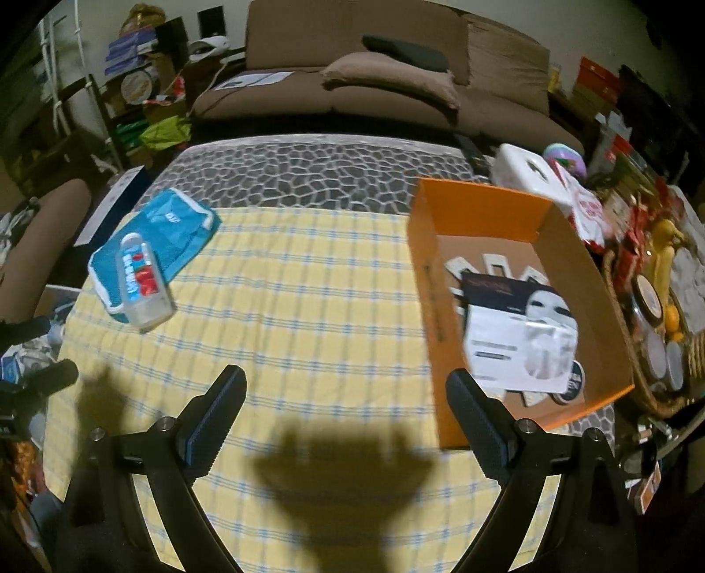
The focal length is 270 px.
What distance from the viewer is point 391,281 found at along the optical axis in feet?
1.102

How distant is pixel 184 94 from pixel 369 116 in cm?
90.5

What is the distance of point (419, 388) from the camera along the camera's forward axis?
0.264 meters

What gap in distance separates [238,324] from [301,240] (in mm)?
144

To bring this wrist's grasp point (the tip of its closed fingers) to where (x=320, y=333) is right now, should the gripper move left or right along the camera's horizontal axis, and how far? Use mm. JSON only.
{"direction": "left", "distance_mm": 29}

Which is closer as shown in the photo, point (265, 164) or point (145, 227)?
point (145, 227)

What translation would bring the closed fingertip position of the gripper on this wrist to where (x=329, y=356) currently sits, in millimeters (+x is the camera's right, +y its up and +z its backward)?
(-18, -31, -152)

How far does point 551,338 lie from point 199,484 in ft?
1.357

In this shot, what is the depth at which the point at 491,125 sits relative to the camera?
0.840 metres

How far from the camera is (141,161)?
1.074m

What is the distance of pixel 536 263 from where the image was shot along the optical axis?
1.185ft

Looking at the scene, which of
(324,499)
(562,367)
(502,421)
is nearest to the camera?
(502,421)

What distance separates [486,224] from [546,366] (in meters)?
0.222

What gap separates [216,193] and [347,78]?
0.741 m

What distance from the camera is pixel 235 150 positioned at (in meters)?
0.514

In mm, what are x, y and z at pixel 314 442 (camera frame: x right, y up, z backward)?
(-30, -144, -232)

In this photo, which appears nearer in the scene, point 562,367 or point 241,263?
point 562,367

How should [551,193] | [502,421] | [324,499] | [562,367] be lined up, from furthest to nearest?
[551,193], [562,367], [324,499], [502,421]

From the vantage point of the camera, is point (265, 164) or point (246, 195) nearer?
point (246, 195)

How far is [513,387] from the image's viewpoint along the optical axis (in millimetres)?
246

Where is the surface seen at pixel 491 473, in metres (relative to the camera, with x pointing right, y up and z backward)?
(0.046, -0.057, -0.063)

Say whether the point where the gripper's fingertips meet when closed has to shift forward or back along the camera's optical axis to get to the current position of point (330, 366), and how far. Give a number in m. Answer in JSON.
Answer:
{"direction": "forward", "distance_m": 0.146}

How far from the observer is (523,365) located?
0.808ft

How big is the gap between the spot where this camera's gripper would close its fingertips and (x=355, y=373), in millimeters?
150

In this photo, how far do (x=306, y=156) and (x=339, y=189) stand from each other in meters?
0.134

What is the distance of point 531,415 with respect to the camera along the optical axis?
9.35 inches

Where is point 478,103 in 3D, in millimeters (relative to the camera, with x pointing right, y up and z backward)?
(582, 835, -876)
